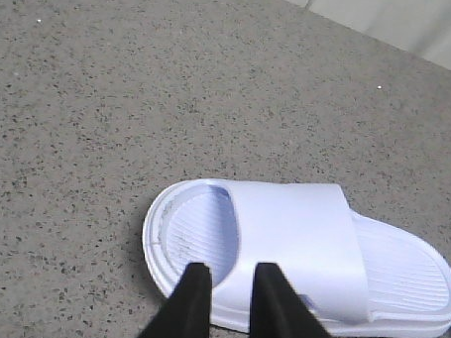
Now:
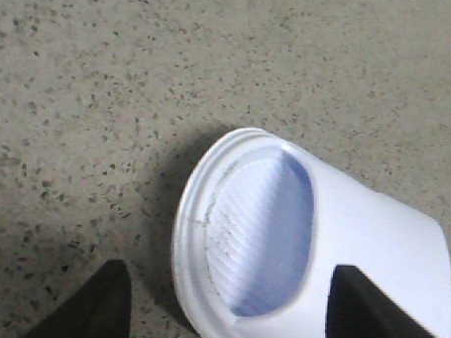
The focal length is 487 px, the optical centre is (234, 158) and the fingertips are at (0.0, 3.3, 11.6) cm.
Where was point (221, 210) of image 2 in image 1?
[175, 235]
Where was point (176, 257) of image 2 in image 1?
[151, 271]
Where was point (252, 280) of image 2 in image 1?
[219, 267]
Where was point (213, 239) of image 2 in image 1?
[174, 253]
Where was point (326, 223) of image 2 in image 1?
[246, 213]
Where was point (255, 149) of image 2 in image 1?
[183, 190]
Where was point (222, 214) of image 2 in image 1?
[177, 237]
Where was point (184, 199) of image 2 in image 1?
[144, 237]
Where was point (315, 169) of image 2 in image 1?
[230, 186]
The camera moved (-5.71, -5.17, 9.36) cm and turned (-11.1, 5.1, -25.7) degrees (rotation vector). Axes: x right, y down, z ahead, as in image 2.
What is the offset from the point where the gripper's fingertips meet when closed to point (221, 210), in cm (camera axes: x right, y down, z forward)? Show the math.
Same point in image 1: (175, 235)
Lens distortion: small
Without the rotation = (175, 235) rotated by (11.1, -5.1, 25.7) degrees = (125, 100)
Parallax in y = 100 - 210 = -110 px
Pixels from centre = 100 - 158 = -58 px
Depth = (focal length * move down - pixels from centre * move ahead) / parallax = (487 * (-5.17) - (-58) * 9.36) / (-110) = (-2517.79 - (-542.88)) / (-110) = -1974.91 / (-110) = 18.0 cm
Right of the camera = (x - centre x) * depth / focal length = (221 - 234) * 18.0 / 487 = -0.5 cm
Down from the camera = (y - centre y) * depth / focal length = (210 - 158) * 18.0 / 487 = 1.9 cm
From the fingertips = (right, down, depth) - fingertips = (-0.5, 1.9, 18.0) - (0.0, 3.3, 11.6) = (-0.5, -1.4, 6.4) cm
Between the fingers? no
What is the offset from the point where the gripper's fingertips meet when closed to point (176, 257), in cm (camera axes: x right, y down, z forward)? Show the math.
Same point in image 1: (151, 271)
Lens distortion: small
Without the rotation = (151, 271) rotated by (11.1, -5.1, 25.7) degrees = (88, 123)
Parallax in y = 123 - 257 = -134 px
Pixels from centre = 123 - 158 = -35 px
Depth = (focal length * move down - pixels from centre * move ahead) / parallax = (487 * (-5.17) - (-35) * 9.36) / (-134) = (-2517.79 - (-327.6)) / (-134) = -2190.19 / (-134) = 16.3 cm
Right of the camera = (x - centre x) * depth / focal length = (176 - 234) * 16.3 / 487 = -1.9 cm
Down from the camera = (y - centre y) * depth / focal length = (257 - 158) * 16.3 / 487 = 3.3 cm
From the fingertips = (right, down, depth) - fingertips = (-1.9, 3.3, 16.3) - (0.0, 3.3, 11.6) = (-1.9, 0.0, 4.7) cm
Between the fingers? no
